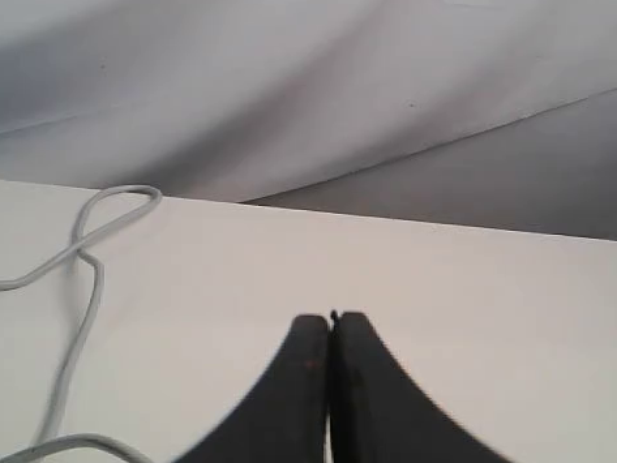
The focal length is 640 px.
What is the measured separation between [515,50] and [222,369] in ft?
2.107

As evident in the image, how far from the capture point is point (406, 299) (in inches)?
22.07

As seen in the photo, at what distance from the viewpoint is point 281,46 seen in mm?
862

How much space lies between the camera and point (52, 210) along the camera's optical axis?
2.082 ft

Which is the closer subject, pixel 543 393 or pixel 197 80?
pixel 543 393

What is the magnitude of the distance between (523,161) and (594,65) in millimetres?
161

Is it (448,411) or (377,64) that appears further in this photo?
(377,64)

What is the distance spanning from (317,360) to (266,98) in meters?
0.827

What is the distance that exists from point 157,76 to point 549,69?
1.777 ft

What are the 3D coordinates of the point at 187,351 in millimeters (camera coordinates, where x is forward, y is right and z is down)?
(467, -87, 86)

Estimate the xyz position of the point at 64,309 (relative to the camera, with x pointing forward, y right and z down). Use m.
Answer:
(0.495, -0.184, 0.059)

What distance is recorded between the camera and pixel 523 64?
88.1 cm

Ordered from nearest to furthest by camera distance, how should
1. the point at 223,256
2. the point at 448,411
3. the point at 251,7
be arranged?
the point at 448,411 → the point at 223,256 → the point at 251,7

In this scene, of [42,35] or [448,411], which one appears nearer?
[448,411]

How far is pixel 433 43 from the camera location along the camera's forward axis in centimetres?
86.5

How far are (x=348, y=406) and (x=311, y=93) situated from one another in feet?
2.731

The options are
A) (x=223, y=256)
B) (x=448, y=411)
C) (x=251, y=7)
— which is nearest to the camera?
(x=448, y=411)

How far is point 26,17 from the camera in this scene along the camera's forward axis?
2.743 feet

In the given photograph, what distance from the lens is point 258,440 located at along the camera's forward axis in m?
0.075

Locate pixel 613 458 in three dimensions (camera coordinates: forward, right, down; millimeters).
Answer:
(416, 196, 146)

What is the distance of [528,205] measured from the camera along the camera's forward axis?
99.1 centimetres

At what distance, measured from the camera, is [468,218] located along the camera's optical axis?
3.282 ft

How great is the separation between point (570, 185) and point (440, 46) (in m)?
0.307
